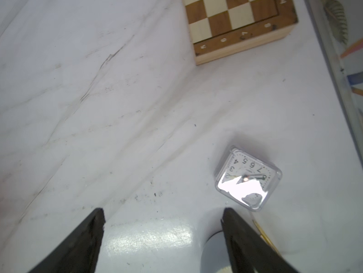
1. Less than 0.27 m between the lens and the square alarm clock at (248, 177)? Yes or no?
yes
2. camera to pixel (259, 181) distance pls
about 0.200 m
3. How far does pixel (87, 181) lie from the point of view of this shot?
about 0.252 m
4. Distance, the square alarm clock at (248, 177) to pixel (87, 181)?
about 0.251 m
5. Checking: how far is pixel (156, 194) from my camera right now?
about 0.241 m
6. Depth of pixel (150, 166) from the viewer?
about 0.242 m
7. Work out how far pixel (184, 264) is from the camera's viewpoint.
about 0.237 m
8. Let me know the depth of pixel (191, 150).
about 0.236 m
